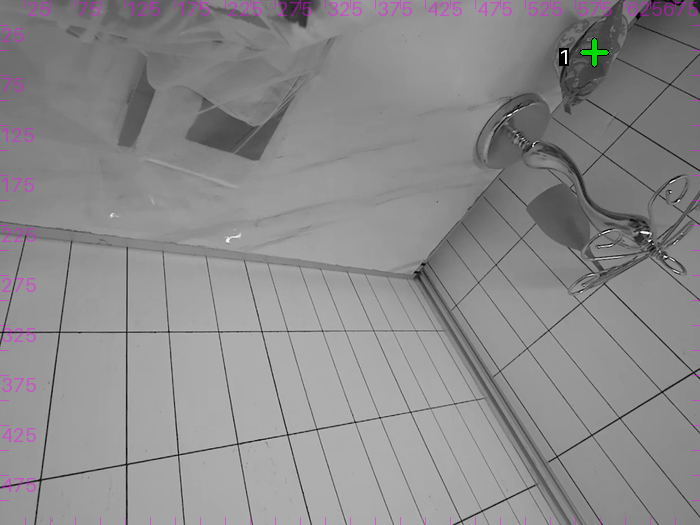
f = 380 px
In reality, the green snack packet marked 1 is 0.058 meters wide.
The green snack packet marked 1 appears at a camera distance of 0.548 meters.
